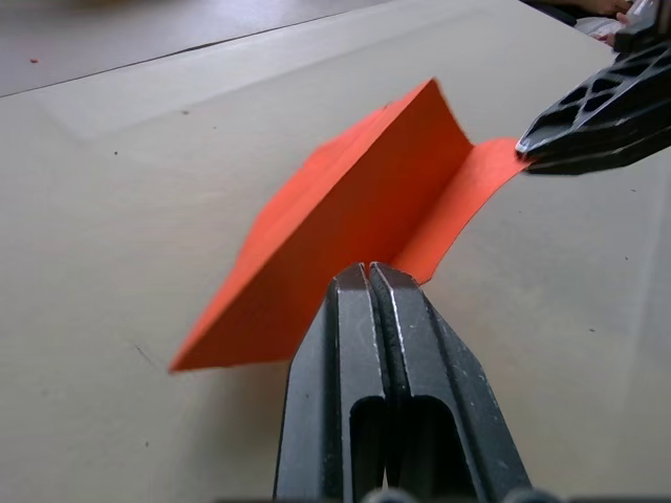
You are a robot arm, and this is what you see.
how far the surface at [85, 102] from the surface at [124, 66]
49 millimeters

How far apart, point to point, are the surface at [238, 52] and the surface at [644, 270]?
320 millimeters

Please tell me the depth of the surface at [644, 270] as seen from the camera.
249 millimeters

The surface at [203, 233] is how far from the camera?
204 millimeters

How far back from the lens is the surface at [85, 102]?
248 millimeters

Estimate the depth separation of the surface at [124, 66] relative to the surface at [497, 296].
66 millimeters

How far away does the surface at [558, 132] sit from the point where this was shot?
154 millimeters

